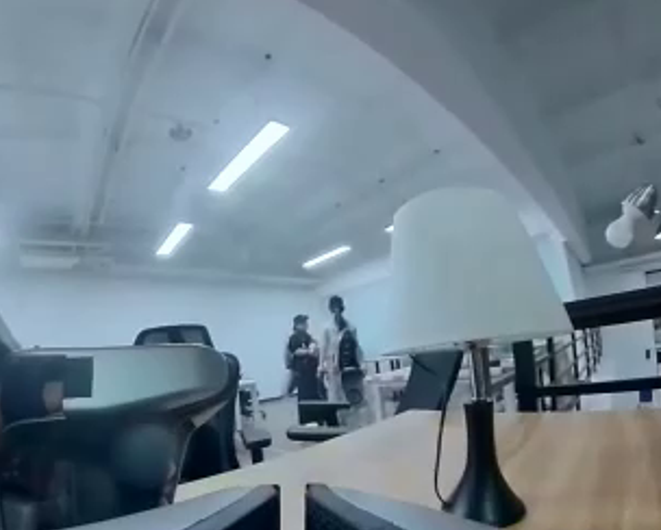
Estimate how far from the lens the surface at (x=38, y=231) is. ~391.0 cm
Distance of the surface at (x=564, y=442) from camera < 40 cm? Nope
Which is the far one, the surface at (x=442, y=242) or the surface at (x=18, y=211)? The surface at (x=18, y=211)
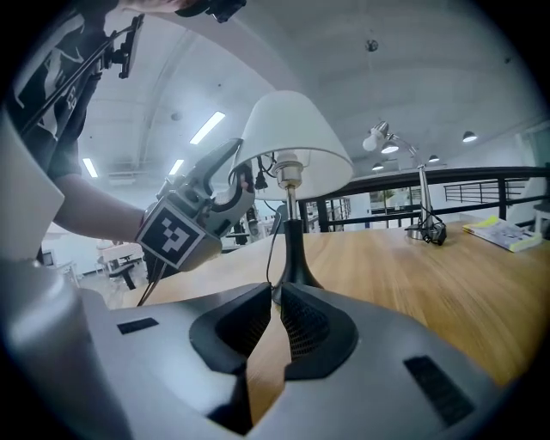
Estimate how far from the lens the surface at (x=194, y=119) is. ~249.2 cm
Distance of the surface at (x=207, y=240) from camera < 20 cm? Yep
Which is the far one, the surface at (x=384, y=272) or the surface at (x=241, y=111)? The surface at (x=241, y=111)
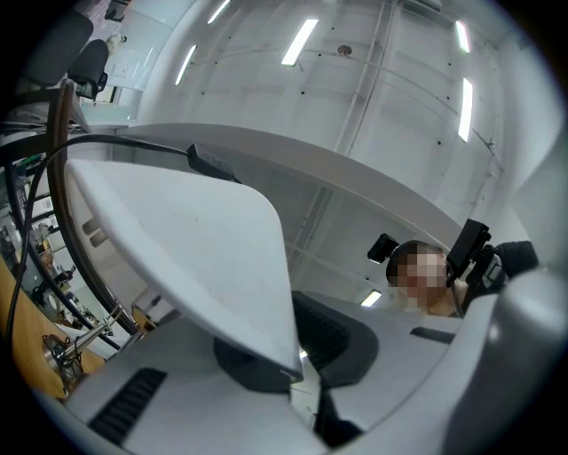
Estimate how far from the lens the surface at (x=396, y=175) is. ~169.6 cm
Distance of the surface at (x=393, y=132) from camera < 300 cm? Yep
Which is the far one, the surface at (x=397, y=138) or the surface at (x=320, y=113)? The surface at (x=320, y=113)
